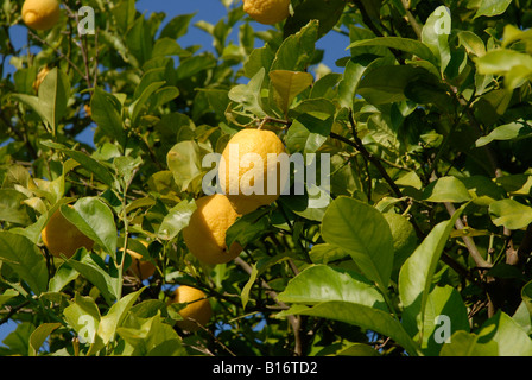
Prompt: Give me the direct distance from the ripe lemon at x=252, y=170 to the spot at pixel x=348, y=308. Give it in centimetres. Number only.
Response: 20.8

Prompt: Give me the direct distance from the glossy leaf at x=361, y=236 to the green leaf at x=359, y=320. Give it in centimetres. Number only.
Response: 6.7

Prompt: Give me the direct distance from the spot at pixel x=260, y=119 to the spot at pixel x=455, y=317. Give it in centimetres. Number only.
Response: 28.2

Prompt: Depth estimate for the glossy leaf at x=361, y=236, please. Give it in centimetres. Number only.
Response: 72.7

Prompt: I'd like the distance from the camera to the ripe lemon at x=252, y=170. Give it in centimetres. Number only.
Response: 85.5

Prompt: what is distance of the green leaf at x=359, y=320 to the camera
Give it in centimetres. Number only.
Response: 70.1

